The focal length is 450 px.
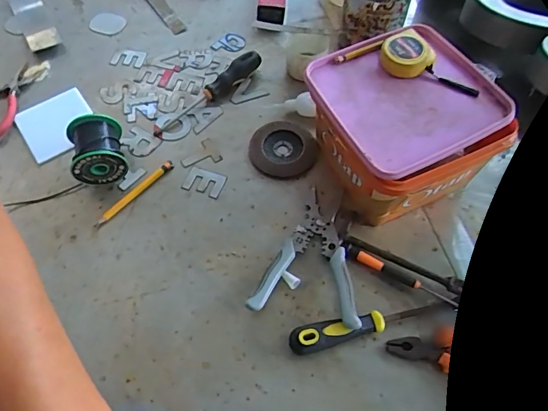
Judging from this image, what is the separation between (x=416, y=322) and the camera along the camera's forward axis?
1.761 ft

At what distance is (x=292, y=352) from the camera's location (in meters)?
0.51

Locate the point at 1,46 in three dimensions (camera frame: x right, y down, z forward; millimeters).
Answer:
(-466, -272, 766)

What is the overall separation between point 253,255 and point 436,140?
256mm

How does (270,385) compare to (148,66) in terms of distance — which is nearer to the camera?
(270,385)

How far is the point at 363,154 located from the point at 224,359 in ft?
0.90

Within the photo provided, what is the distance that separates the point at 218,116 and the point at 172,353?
0.35 metres

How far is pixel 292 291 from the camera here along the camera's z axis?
1.775 feet

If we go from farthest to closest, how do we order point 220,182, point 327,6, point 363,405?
point 327,6 → point 220,182 → point 363,405

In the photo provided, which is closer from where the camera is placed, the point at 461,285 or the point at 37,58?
the point at 461,285

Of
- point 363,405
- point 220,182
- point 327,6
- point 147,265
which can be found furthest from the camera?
point 327,6

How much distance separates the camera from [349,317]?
494 millimetres

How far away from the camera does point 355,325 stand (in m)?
0.49

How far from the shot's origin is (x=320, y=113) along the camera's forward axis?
57.0cm

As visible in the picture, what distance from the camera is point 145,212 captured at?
1.937 ft

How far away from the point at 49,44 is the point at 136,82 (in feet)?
0.56

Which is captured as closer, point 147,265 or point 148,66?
point 147,265

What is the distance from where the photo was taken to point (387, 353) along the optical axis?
1.671 feet

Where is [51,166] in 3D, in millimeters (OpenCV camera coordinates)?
(-314, -55, 633)

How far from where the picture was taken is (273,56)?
751 millimetres

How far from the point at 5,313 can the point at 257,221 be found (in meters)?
0.37

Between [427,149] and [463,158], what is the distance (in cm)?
4.4

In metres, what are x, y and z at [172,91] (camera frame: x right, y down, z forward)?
(-0.158, -0.178, 0.701)
